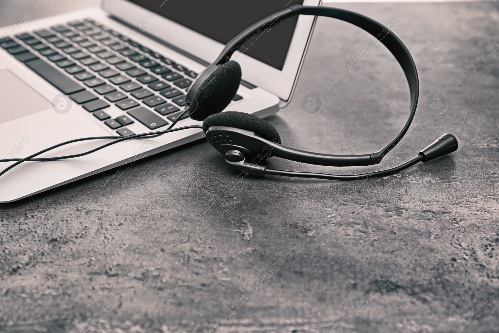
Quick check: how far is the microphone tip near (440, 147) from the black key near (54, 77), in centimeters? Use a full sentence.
Taking depth into account, the microphone tip near (440, 147) and the black key near (54, 77) are 35.7 centimeters apart.
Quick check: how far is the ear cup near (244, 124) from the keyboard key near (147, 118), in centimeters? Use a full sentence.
Taking depth into account, the ear cup near (244, 124) and the keyboard key near (147, 118) are 9.3 centimeters apart.
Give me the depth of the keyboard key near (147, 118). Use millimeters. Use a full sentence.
Along the camera's viewing axis, the keyboard key near (147, 118) is 503 millimeters out.
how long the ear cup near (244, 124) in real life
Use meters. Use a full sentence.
At full length, the ear cup near (244, 124) measures close to 0.056 meters.
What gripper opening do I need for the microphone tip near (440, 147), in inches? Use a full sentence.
The width across the microphone tip near (440, 147) works out to 0.6 inches.
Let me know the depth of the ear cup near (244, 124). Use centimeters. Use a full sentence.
The z-distance from the camera to the ear cup near (244, 124) is 46.1 centimeters.
